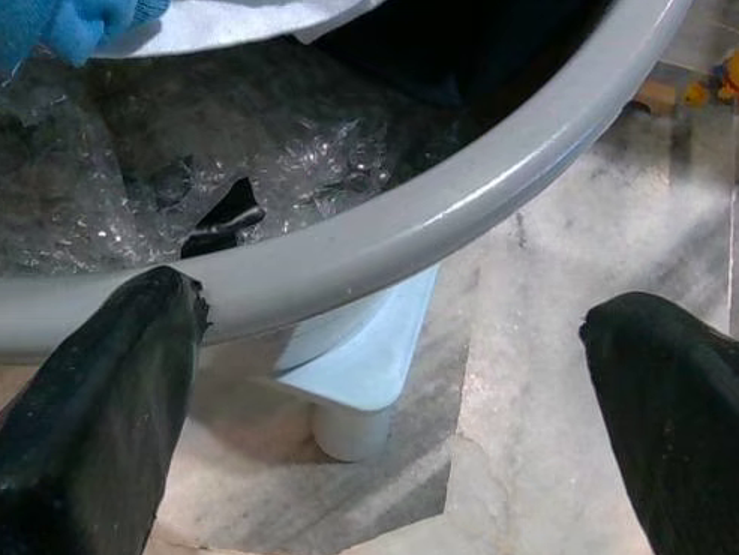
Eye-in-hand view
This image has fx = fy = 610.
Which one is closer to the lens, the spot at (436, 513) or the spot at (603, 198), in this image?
The spot at (436, 513)
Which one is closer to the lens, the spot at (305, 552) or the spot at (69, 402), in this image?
The spot at (69, 402)
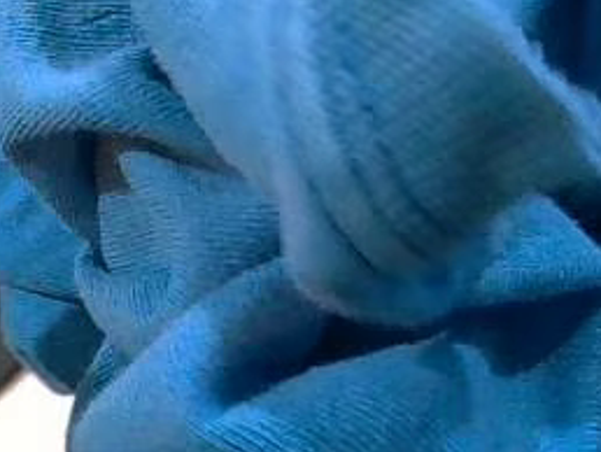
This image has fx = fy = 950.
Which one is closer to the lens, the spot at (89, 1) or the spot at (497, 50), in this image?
The spot at (497, 50)
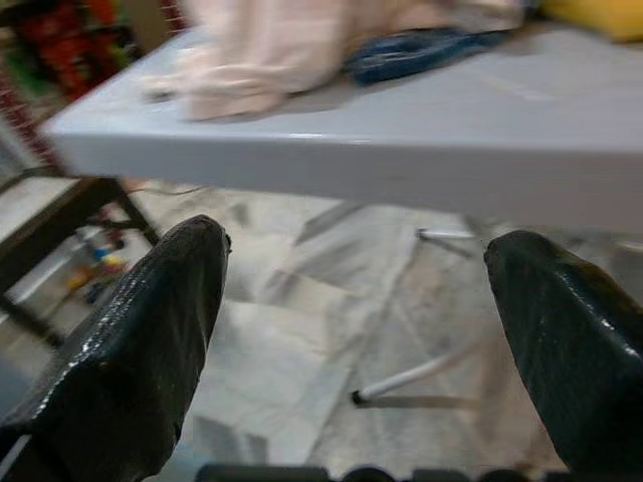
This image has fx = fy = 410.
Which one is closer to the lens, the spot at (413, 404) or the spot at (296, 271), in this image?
The spot at (413, 404)
